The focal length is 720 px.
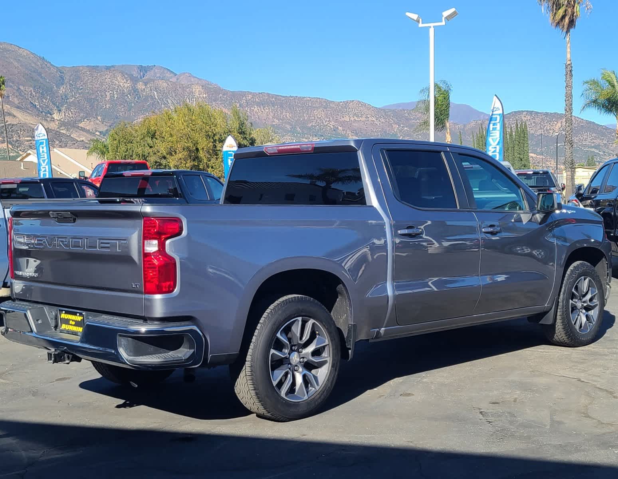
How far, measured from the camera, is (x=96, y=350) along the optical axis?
4496 mm

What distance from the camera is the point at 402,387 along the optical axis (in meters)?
5.86

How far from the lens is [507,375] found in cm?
622

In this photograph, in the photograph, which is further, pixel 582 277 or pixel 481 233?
pixel 582 277

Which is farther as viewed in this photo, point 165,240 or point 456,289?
point 456,289

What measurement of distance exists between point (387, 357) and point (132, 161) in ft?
77.4

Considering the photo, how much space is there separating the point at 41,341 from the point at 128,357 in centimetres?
99

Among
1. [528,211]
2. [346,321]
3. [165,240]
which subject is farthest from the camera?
[528,211]

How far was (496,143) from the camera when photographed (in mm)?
24469

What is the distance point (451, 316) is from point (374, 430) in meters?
1.54

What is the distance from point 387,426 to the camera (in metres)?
4.85

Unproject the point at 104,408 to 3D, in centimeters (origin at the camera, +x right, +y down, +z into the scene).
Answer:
(-157, 130, 548)

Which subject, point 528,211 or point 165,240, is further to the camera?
point 528,211

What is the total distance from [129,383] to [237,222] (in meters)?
2.23

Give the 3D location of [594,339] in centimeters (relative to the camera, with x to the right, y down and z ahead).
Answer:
(294, 103, 738)

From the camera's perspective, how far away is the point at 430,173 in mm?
6020

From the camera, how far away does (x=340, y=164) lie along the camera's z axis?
5.76 meters

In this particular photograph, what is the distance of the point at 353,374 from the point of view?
638 cm

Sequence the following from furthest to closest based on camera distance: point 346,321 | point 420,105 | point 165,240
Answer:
1. point 420,105
2. point 346,321
3. point 165,240

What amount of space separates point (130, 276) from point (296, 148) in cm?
212

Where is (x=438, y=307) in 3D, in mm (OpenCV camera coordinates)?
(1052, 556, 5812)

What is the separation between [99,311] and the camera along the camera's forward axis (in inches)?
182

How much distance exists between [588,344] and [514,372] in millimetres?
1452
